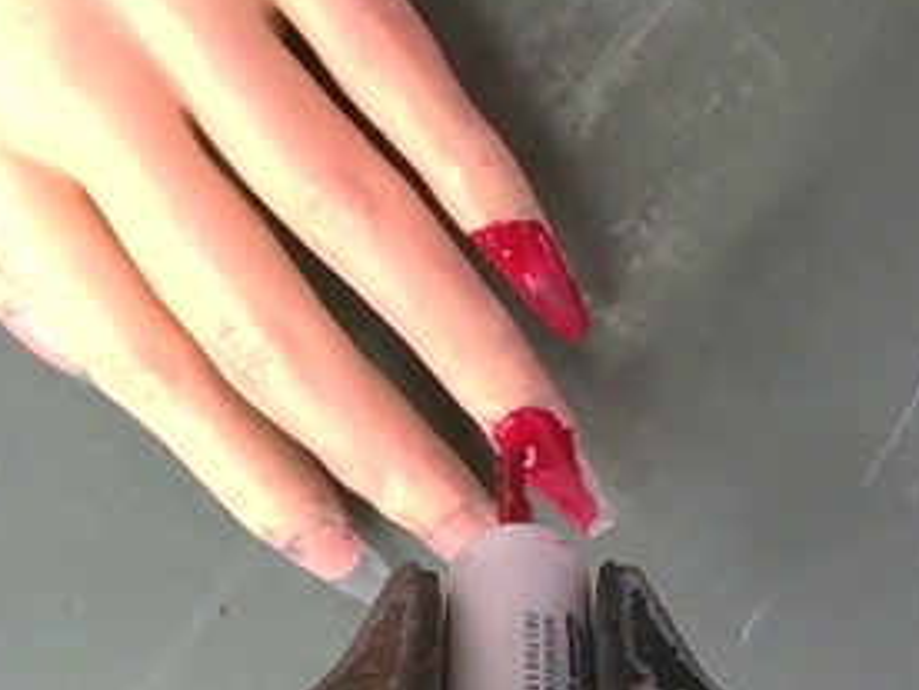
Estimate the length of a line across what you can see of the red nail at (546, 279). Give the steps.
True span ≈ 2.0 cm
Edge pixels: (502, 224), (588, 331)
Span in pixels = sqrt((588 - 502)^2 + (331 - 224)^2) = 137 px
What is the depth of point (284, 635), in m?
0.222
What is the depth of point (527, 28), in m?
0.185
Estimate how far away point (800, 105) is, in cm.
18.1
